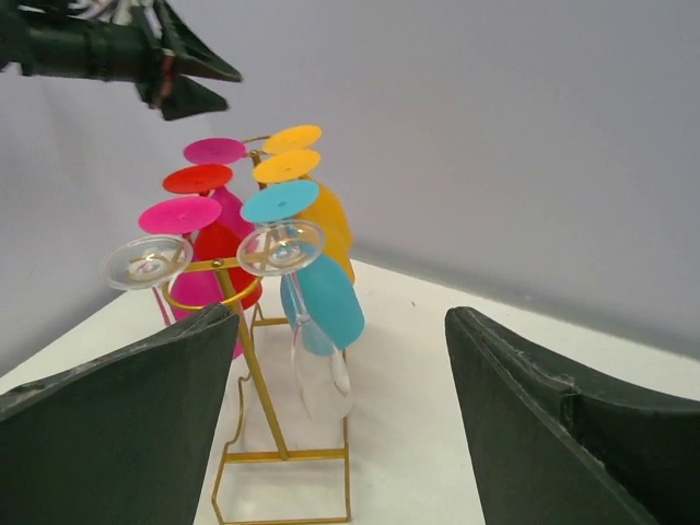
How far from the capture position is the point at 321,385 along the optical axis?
0.428 metres

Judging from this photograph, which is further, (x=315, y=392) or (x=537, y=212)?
(x=537, y=212)

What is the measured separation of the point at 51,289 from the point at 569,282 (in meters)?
0.893

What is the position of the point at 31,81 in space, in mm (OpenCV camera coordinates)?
(-477, -269, 641)

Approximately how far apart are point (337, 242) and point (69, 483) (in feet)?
1.475

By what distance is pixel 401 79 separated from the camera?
66.3 centimetres

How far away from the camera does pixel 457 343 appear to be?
137 mm

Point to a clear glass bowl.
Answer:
[324, 377]

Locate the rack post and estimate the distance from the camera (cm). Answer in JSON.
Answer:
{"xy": [258, 382], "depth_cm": 42.4}

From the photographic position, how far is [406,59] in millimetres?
643

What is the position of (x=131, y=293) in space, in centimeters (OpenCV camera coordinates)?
(-42.6, 6.8, 84.5)

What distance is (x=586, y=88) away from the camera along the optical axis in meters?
0.540

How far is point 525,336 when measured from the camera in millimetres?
690

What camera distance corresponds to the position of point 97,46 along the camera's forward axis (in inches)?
15.23

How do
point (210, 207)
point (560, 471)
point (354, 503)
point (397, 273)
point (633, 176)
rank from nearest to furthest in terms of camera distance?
point (560, 471), point (210, 207), point (354, 503), point (633, 176), point (397, 273)

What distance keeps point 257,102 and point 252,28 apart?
13.4 centimetres

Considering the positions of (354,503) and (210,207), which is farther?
(354,503)

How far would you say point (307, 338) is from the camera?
0.397 m

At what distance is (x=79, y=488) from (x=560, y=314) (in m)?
0.778
